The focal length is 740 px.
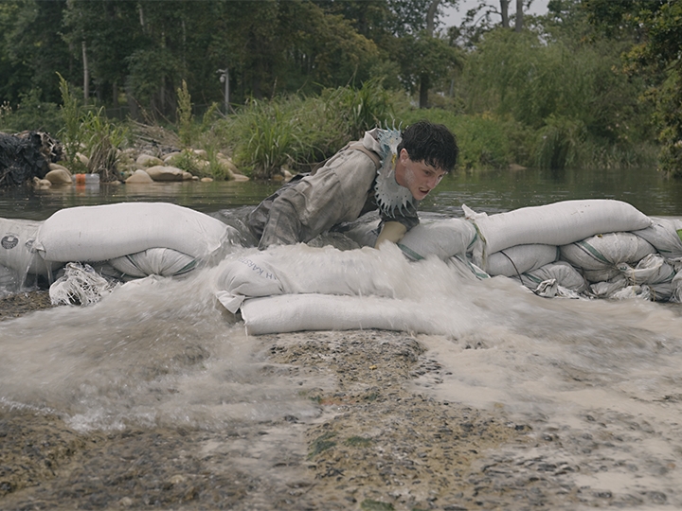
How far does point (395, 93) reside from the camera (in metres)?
18.7

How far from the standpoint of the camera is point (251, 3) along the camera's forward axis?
26.3 metres

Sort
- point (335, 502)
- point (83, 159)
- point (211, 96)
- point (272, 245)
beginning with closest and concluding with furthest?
point (335, 502) < point (272, 245) < point (83, 159) < point (211, 96)

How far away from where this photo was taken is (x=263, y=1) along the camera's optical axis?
86.0 ft

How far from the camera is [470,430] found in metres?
1.87

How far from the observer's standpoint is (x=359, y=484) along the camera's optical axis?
5.17 feet

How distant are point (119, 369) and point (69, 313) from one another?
2.94 ft

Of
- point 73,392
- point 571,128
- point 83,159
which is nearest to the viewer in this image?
point 73,392

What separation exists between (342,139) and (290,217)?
353 inches

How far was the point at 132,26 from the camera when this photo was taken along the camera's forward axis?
83.9 ft

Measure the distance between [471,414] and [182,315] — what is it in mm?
1412

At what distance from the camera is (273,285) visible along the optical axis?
297 cm

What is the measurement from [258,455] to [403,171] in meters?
1.97

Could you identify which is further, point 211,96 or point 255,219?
point 211,96

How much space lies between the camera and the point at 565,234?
3.74 meters

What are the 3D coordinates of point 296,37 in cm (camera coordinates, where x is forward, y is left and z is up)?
(2835, 168, 832)

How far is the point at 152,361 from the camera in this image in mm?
2421

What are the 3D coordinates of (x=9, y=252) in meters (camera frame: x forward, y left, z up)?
(3.48, 1.56, 0.02)

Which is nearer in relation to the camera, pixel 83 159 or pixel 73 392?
pixel 73 392

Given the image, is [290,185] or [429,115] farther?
[429,115]

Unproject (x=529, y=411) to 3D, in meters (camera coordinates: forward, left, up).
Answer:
(2.01, -0.51, -0.42)

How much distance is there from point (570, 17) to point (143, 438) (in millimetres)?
38730

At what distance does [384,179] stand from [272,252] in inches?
26.4
